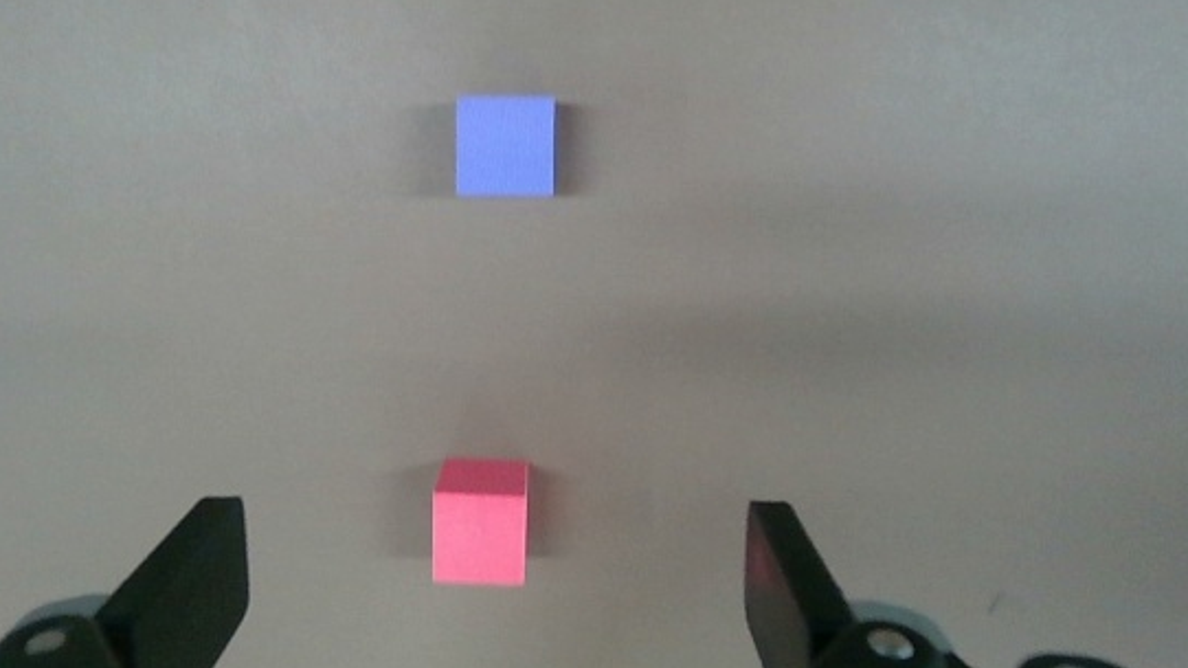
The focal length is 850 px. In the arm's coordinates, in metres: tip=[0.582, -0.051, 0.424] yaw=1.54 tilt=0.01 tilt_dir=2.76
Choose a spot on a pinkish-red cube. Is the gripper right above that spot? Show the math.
Pinkish-red cube: at (479, 521)
Where the gripper would land: (533, 271)
Error right in the picture ≈ -0.038 m
Error up in the picture ≈ -0.158 m
Picture right, in the arm's axes = (cos(yaw), sin(yaw)) = (cos(1.54), sin(1.54)) = (0.031, 1.000)
Picture up, in the arm's axes = (-sin(yaw), cos(yaw)) = (-1.000, 0.031)
Move = error right * picture right + error up * picture up = -0.038 * (0.031, 1.000) + (-0.158) * (-1.000, 0.031) = (0.157, -0.043) m
Goal = tip + move = (0.582, -0.051) + (0.157, -0.043) = (0.739, -0.094) m
Distance to move = sqrt(0.157^2 + (-0.043)^2) = 0.163 m
Lined up (within 0.02 m)? 0.163 >= 0.02, so no
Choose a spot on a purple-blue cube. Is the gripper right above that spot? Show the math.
Purple-blue cube: at (508, 148)
Where the gripper would land: (533, 271)
Error right in the picture ≈ -0.013 m
Error up in the picture ≈ 0.085 m
Picture right, in the arm's axes = (cos(yaw), sin(yaw)) = (cos(1.54), sin(1.54)) = (0.031, 1.000)
Picture up, in the arm's axes = (-sin(yaw), cos(yaw)) = (-1.000, 0.031)
Move = error right * picture right + error up * picture up = -0.013 * (0.031, 1.000) + 0.085 * (-1.000, 0.031) = (-0.085, -0.010) m
Goal = tip + move = (0.582, -0.051) + (-0.085, -0.010) = (0.497, -0.061) m
Distance to move = sqrt((-0.085)^2 + (-0.010)^2) = 0.086 m
Lined up (within 0.02 m)? 0.086 >= 0.02, so no
